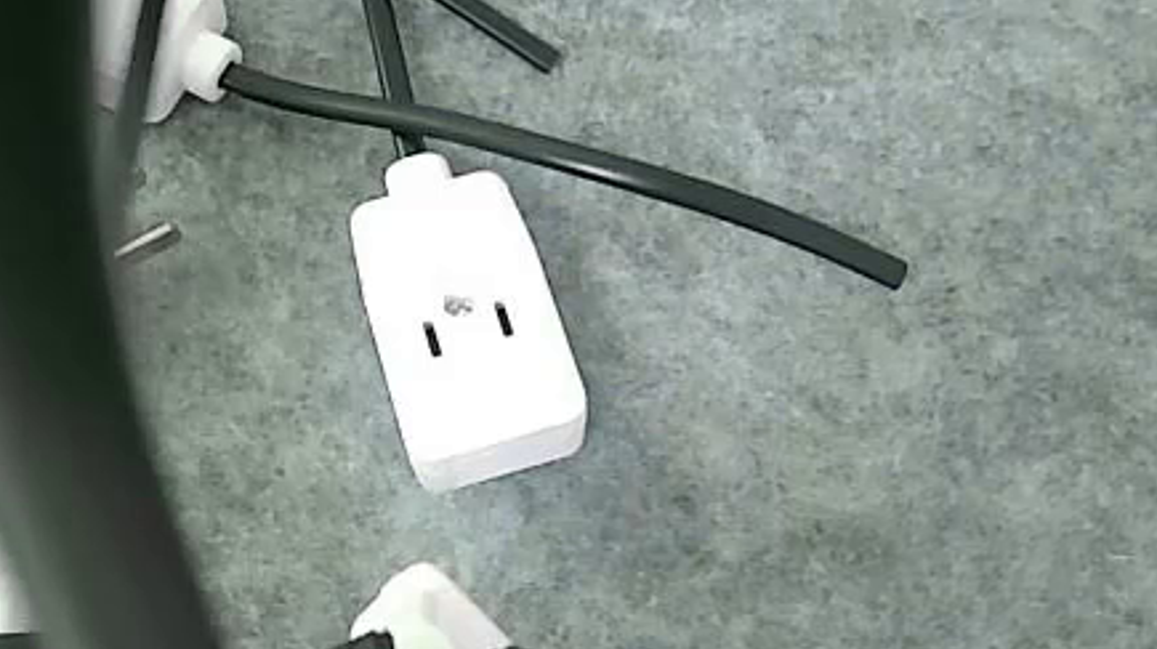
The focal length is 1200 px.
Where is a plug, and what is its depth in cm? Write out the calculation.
Position in the image: (477, 357)
Edges: (419, 156), (509, 471)
Apparent size = √((509 − 419)² + (471 − 156)²) = 328 px
Actual size ≈ 5.7 cm
Depth = focal length × actual size ÷ apparent size = 1200 × 5.7 ÷ 328 = 20.9 cm
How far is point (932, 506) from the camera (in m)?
0.210
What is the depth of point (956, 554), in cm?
20.9
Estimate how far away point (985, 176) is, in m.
0.221
